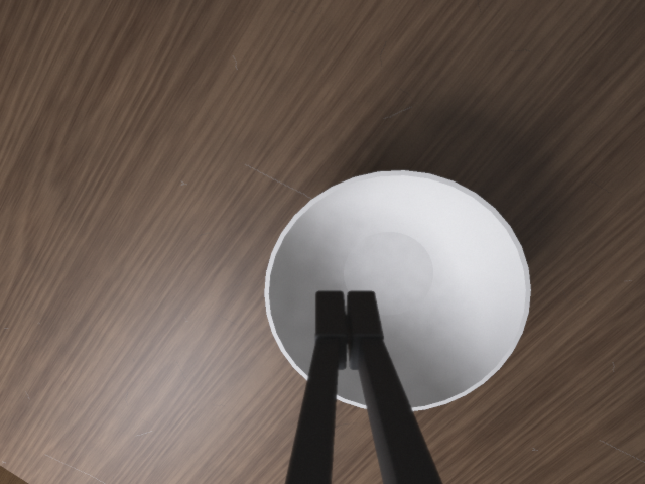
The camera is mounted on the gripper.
The gap between the jaw tips and the bowl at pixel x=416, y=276 is about 17.6 cm.
The gap between the jaw tips and the spot at pixel x=621, y=377 is about 30.4 cm.
The gap between the jaw tips and the spot at pixel x=149, y=293 is about 25.3 cm.
The gap between the jaw tips and the spot at pixel x=258, y=429 is about 28.0 cm.
